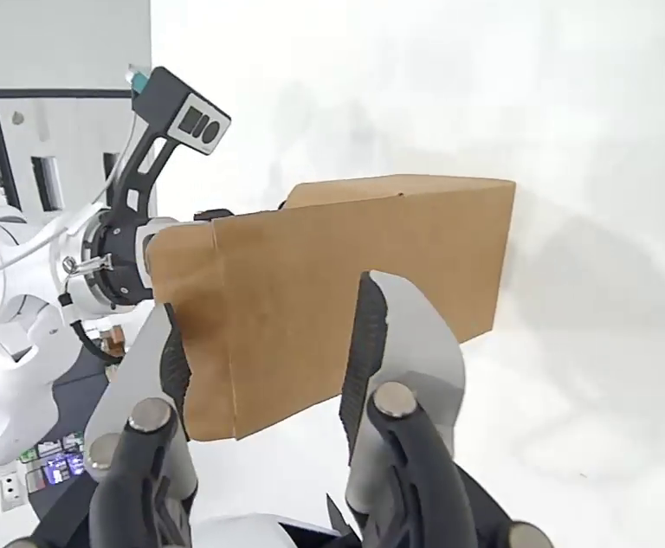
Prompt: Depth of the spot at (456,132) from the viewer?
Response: 0.238m

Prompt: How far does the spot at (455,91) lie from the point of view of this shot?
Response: 0.235m

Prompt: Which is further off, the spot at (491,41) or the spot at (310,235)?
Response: the spot at (491,41)

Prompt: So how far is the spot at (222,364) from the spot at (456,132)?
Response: 0.185m

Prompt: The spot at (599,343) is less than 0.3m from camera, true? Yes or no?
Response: yes

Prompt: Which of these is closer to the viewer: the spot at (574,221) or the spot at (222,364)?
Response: the spot at (222,364)

